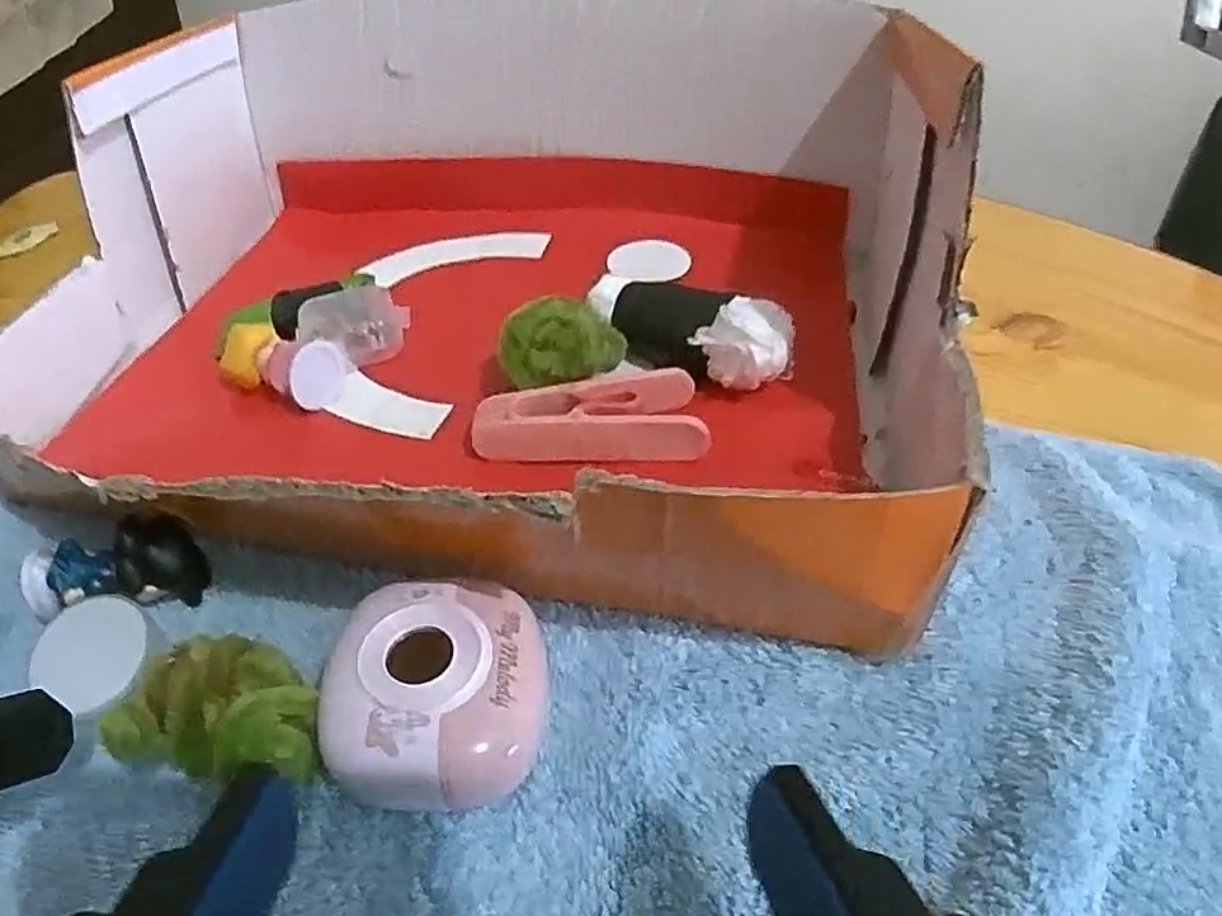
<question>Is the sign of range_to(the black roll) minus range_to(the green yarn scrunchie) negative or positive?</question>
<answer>Positive.</answer>
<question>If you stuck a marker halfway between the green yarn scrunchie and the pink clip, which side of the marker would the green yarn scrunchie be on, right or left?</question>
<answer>Left.</answer>
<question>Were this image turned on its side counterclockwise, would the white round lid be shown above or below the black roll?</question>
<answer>Below.</answer>
